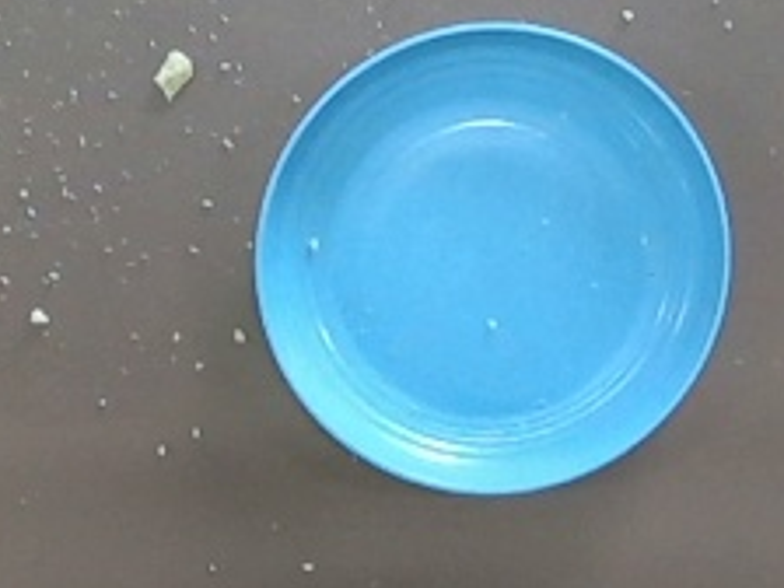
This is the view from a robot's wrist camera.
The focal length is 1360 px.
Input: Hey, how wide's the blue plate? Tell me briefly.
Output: 198 mm
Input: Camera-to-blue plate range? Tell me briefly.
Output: Close to 583 mm.
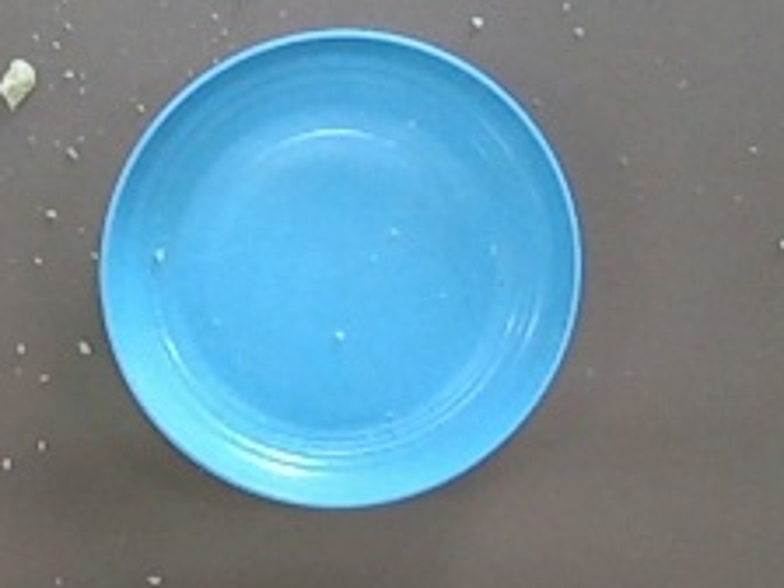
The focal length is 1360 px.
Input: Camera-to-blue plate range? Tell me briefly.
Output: Close to 574 mm.
